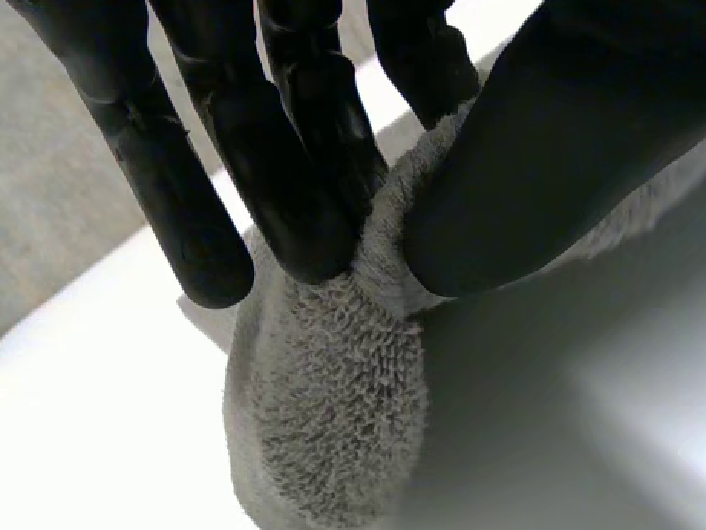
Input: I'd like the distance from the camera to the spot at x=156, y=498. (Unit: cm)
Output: 29.7 cm
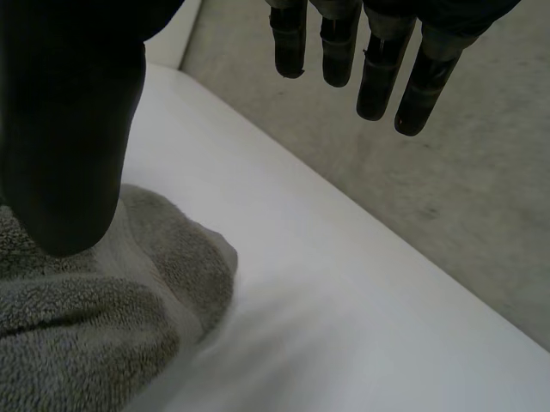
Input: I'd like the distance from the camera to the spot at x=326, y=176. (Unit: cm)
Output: 73.8 cm
